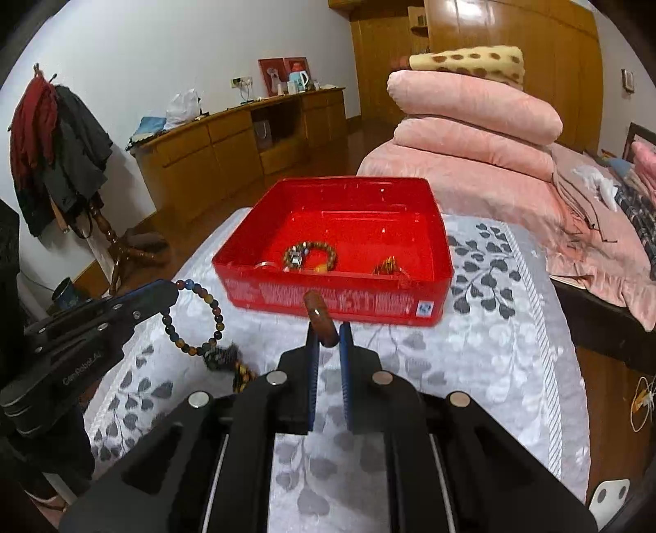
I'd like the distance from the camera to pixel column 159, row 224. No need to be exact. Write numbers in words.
five feet
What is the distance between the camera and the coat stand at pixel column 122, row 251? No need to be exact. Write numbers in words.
four feet
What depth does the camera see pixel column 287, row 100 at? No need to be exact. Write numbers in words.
six feet
